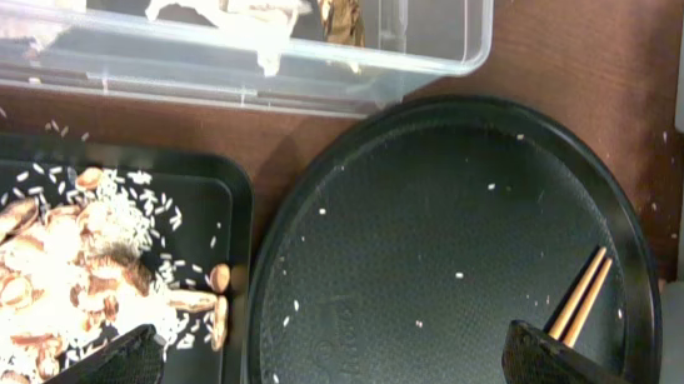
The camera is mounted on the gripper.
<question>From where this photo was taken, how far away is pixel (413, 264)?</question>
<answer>0.314 meters.</answer>
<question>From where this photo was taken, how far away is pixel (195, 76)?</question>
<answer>0.254 meters.</answer>
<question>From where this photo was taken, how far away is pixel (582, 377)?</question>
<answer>0.067 meters.</answer>
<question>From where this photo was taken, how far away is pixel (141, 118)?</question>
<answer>0.269 meters.</answer>
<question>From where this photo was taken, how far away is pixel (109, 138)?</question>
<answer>0.262 meters.</answer>
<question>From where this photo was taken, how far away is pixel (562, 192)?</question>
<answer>0.363 meters.</answer>
